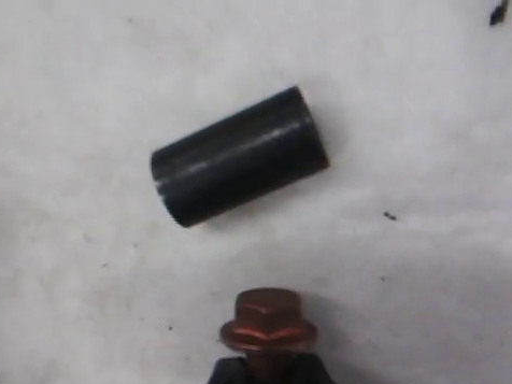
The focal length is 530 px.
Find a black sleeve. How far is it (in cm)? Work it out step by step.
Pixel: (239, 155)
Endpoints: (160, 196), (315, 124)
Size in the image = sqrt((315 - 160)^2 + (196 - 124)^2) = 171 px
Real size ≈ 3.4 cm
Depth = focal length * real size / size in the image = 530 * 3.4 / 171 = 10.5 cm
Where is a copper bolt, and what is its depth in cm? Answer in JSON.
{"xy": [268, 323], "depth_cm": 10.9}
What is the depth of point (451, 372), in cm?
11.6
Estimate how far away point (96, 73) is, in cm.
11.9
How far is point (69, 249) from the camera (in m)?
0.125
